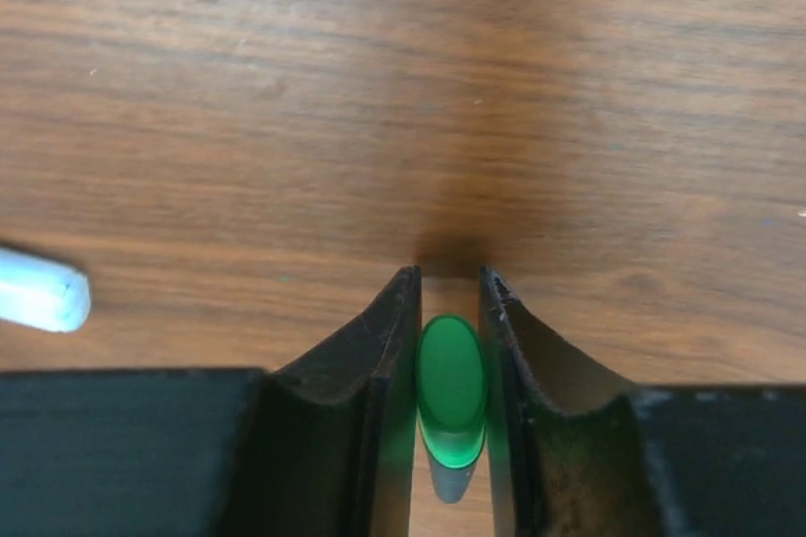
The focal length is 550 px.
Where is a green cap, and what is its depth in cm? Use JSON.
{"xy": [451, 378], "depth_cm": 11.3}
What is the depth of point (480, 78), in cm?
11.8
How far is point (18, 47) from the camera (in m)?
0.12
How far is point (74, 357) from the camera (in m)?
0.20
